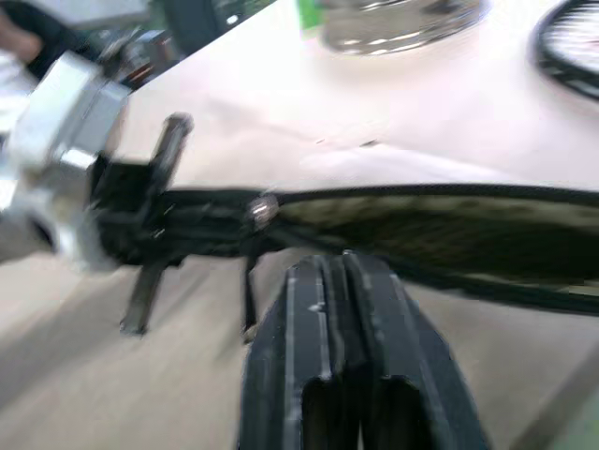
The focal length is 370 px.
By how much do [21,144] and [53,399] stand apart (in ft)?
0.595

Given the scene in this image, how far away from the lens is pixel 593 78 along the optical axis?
0.835 ft

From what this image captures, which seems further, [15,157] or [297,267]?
[15,157]

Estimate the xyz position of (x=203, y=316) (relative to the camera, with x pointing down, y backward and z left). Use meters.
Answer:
(0.058, -0.233, 0.058)

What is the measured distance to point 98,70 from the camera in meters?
0.147

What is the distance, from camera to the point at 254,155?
34.5 cm

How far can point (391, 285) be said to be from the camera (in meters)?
0.073

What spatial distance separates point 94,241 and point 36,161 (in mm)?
52

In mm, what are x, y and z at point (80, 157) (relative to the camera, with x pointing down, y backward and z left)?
(-26, -139, 81)

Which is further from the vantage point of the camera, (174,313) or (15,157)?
(174,313)

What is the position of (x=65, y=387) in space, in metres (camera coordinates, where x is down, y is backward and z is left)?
(0.105, -0.235, 0.147)

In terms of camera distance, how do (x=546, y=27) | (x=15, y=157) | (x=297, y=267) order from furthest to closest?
(x=546, y=27) → (x=15, y=157) → (x=297, y=267)

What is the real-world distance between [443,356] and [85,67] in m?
0.157

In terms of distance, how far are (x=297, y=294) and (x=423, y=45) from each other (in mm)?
423

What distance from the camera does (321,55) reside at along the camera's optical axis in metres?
0.464

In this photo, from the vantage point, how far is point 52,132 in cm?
13.2

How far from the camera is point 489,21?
397 millimetres

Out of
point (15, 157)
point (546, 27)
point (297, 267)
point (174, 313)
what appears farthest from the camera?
point (546, 27)

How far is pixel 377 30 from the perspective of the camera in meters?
0.398

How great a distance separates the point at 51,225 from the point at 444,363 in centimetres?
17.1

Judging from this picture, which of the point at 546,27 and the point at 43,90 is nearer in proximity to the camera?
the point at 43,90

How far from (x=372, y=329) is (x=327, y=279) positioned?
0.055 ft

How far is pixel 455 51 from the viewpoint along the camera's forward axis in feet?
1.234
